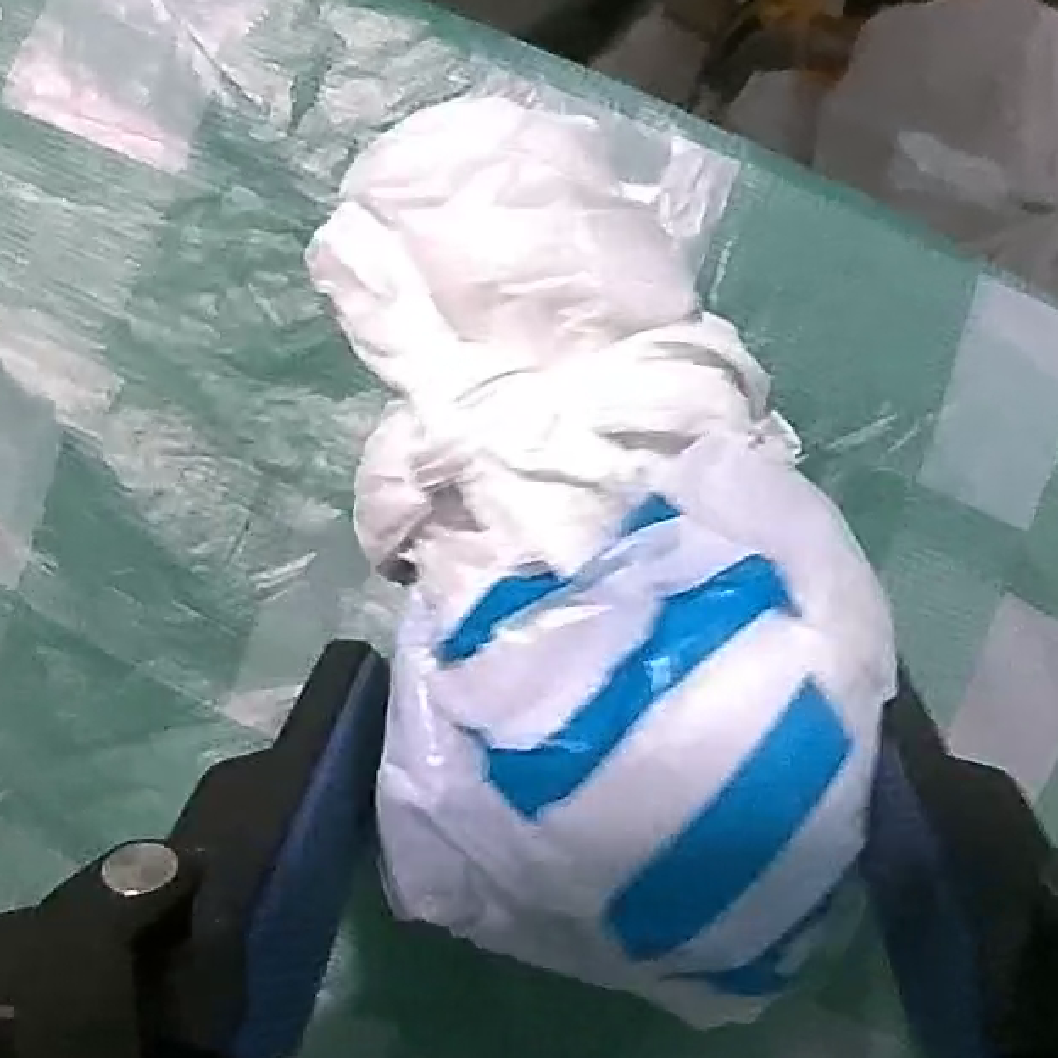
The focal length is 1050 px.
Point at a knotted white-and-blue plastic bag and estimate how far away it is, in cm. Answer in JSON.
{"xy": [648, 658], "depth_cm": 8.9}
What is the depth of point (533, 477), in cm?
10.0
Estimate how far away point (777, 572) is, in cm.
9.6
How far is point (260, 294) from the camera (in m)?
0.13
